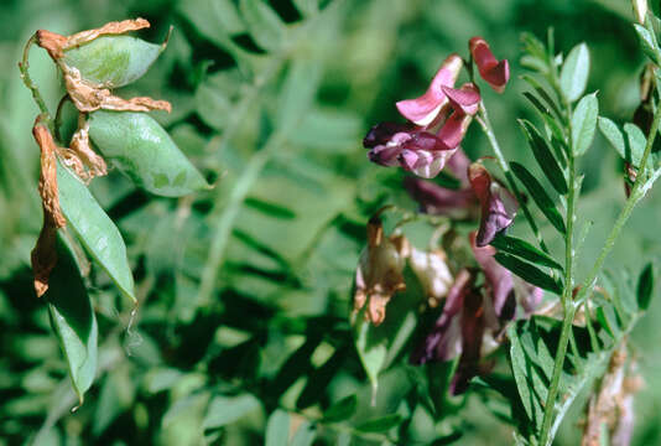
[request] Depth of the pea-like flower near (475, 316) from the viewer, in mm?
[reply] approximately 198 mm
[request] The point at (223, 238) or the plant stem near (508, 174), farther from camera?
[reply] the point at (223, 238)
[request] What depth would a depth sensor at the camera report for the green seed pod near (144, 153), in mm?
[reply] approximately 179 mm
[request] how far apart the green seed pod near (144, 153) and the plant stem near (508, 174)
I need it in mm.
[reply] approximately 56 mm
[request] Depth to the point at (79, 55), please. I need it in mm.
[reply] approximately 172 mm
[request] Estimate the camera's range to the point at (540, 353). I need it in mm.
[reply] approximately 183 mm
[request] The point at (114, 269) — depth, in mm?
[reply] approximately 169 mm
